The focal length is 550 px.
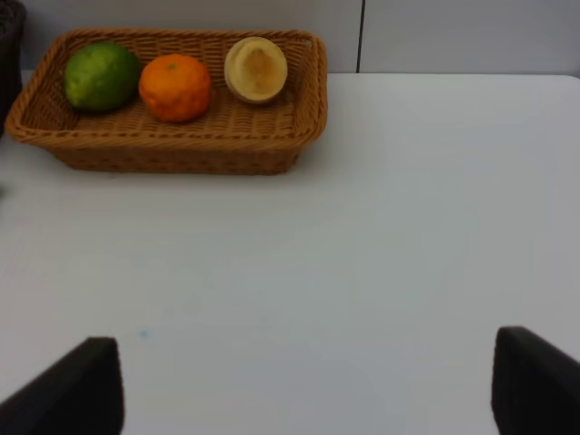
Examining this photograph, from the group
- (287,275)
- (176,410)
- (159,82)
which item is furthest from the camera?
(159,82)

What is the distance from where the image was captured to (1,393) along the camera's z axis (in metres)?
0.413

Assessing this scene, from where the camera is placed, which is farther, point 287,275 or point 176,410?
point 287,275

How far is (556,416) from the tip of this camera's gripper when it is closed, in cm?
5.0

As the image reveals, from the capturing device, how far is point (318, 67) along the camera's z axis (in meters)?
0.631

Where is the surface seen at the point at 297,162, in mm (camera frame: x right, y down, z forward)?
(6, -63, 608)

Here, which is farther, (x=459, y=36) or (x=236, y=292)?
(x=459, y=36)

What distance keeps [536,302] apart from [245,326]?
25.1 centimetres

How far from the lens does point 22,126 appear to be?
1.768 ft

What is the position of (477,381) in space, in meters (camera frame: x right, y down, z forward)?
(0.142, 0.124, 0.427)

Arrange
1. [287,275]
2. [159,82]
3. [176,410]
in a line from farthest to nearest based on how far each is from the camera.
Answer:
[159,82]
[287,275]
[176,410]

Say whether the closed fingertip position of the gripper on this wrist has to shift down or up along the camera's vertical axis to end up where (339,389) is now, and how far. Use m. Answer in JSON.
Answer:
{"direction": "down", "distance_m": 0.099}

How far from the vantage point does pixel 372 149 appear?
24.67 inches

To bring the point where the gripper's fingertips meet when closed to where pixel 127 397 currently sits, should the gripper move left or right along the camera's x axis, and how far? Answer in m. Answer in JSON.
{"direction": "left", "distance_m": 0.124}

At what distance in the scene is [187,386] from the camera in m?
0.420

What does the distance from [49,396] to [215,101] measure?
62.0 cm

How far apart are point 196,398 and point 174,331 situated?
2.50 inches

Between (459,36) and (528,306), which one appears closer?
(528,306)

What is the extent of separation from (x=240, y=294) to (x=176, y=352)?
7.5 cm

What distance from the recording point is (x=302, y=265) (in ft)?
1.659

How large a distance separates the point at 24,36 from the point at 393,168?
19.53 inches

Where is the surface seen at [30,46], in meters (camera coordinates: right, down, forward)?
(-0.338, -0.223, 0.720)

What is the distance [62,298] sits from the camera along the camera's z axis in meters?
0.477

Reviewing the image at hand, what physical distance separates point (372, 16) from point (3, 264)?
0.503 meters

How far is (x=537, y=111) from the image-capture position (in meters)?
0.684

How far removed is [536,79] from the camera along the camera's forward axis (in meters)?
0.733

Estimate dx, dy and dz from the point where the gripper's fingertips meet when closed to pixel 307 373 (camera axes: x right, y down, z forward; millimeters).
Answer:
(10, 90, 308)
